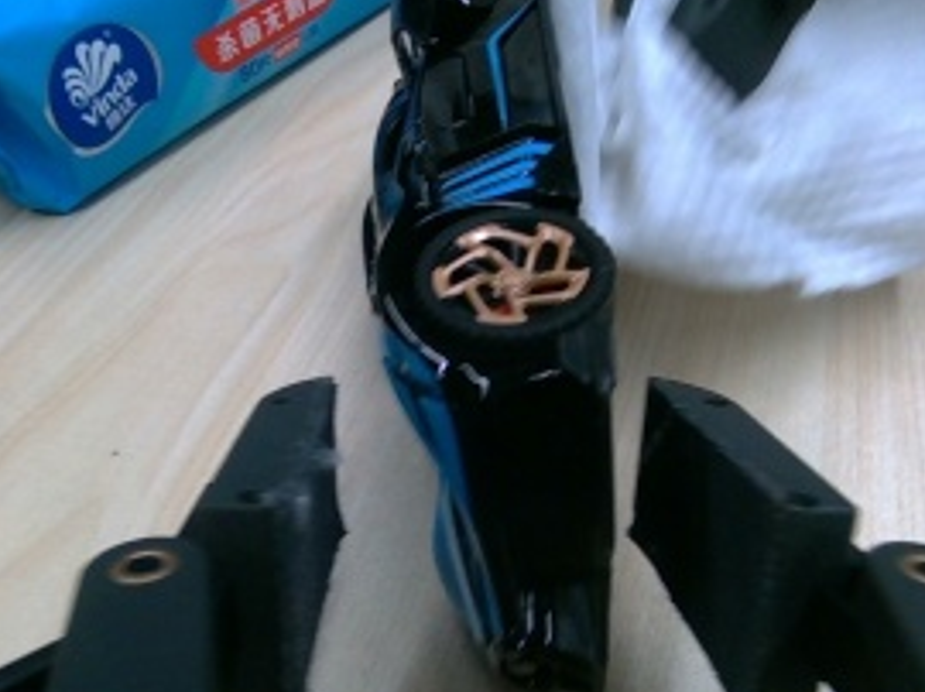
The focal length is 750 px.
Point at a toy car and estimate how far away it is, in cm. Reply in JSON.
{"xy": [488, 262], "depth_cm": 8.5}
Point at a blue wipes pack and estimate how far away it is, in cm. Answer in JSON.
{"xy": [42, 73], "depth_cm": 18.9}
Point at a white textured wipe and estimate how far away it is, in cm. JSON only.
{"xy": [830, 183], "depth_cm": 12.8}
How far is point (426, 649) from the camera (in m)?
0.122
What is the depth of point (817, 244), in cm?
13.0
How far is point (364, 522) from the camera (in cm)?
13.9
